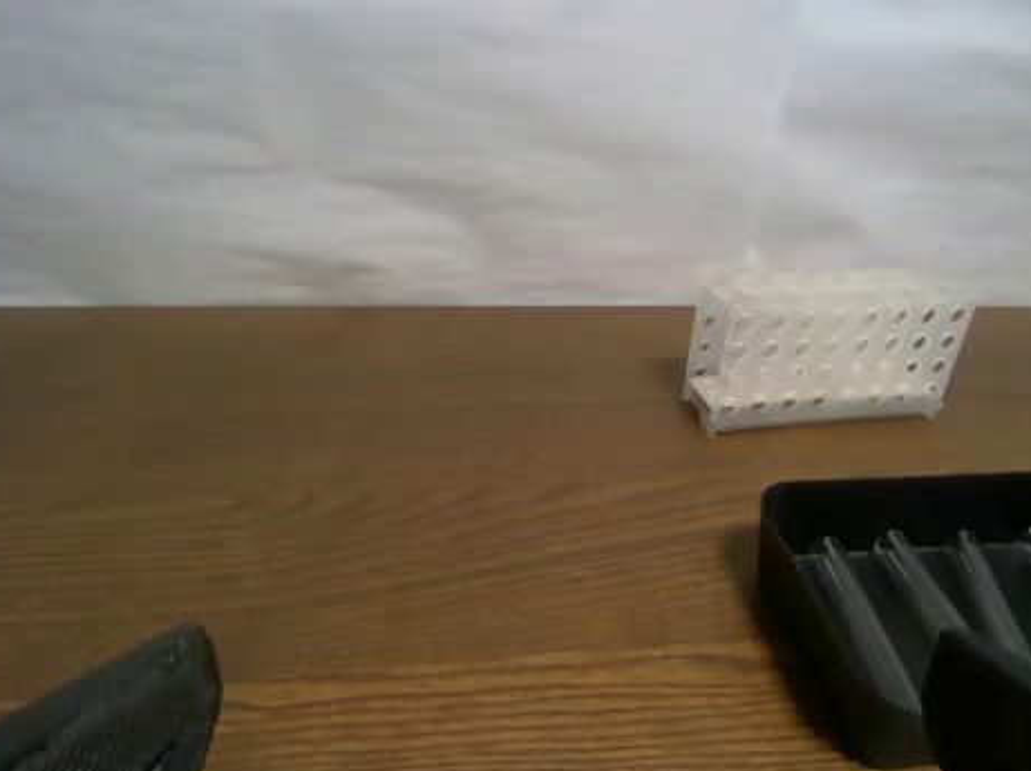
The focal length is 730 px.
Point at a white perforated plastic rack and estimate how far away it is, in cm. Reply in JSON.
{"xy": [828, 347], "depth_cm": 47.4}
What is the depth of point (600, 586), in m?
0.351
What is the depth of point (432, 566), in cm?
35.7
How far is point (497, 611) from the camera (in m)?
0.334
